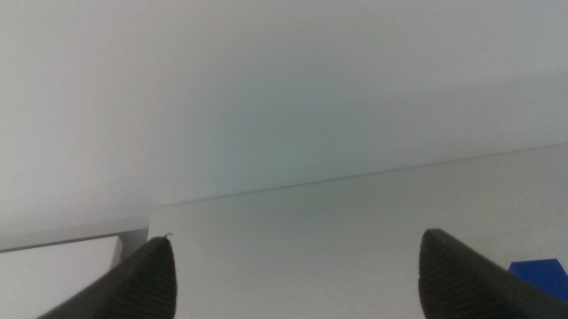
To grasp the blue cube at (x=540, y=274), the jaws have to slide right.
From where the picture was taken, the blue cube at (x=540, y=274) is about 433 millimeters away.
